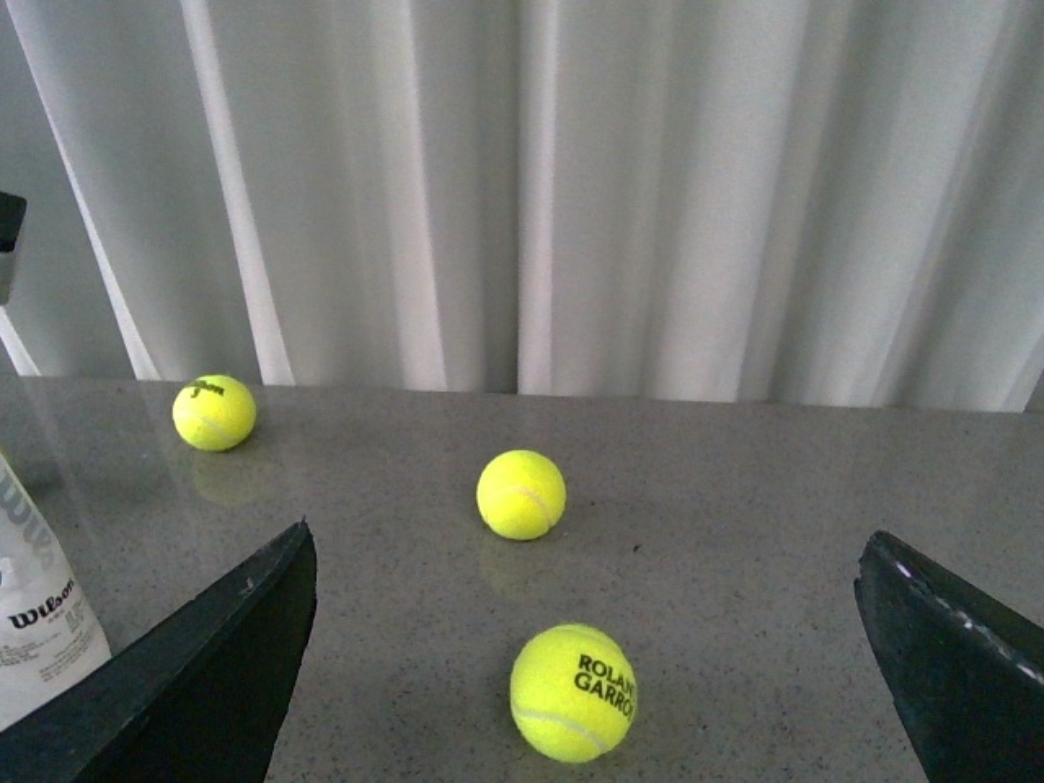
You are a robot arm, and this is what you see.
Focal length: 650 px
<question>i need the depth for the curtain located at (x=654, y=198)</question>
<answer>about 618 mm</answer>
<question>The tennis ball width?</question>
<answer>about 69 mm</answer>
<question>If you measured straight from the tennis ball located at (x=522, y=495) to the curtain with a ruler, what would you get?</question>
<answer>about 326 mm</answer>
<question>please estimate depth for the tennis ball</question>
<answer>about 470 mm</answer>
